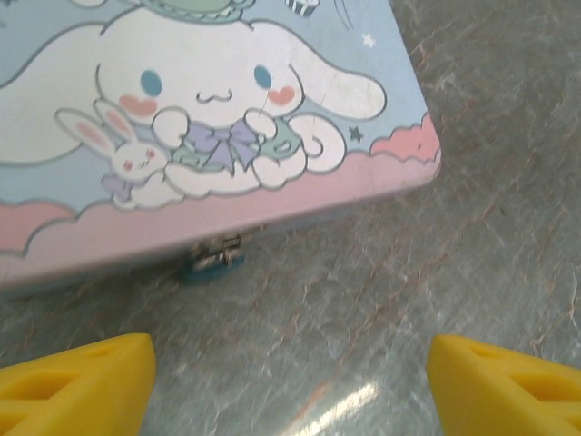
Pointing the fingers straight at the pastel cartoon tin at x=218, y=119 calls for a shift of 2.2 centimeters to the left and 5.2 centimeters up.
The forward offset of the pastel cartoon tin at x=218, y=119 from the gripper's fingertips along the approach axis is 3.9 centimeters.
